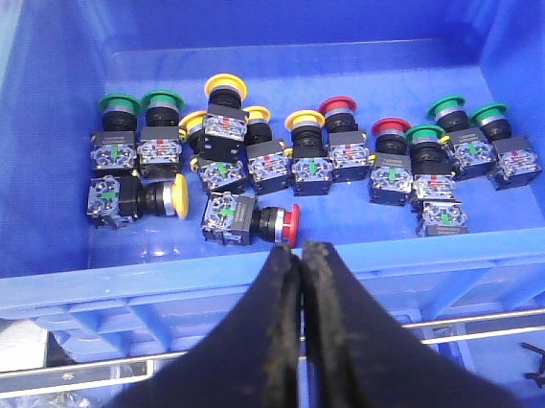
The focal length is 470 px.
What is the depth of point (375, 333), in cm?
7.8
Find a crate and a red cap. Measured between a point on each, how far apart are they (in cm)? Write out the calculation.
Crate: at (397, 35), depth ≈ 53.1 cm
Red cap: at (387, 123), depth ≈ 44.0 cm
Gap across the image ≈ 11.1 cm
Depth gap = 53.1 − 44.0 = 9.1 cm
Total distance = √(gap across the image² + depth gap²) = √(11.1² + 9.1²) = 14.4 cm
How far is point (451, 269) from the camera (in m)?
0.25
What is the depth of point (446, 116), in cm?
45.0
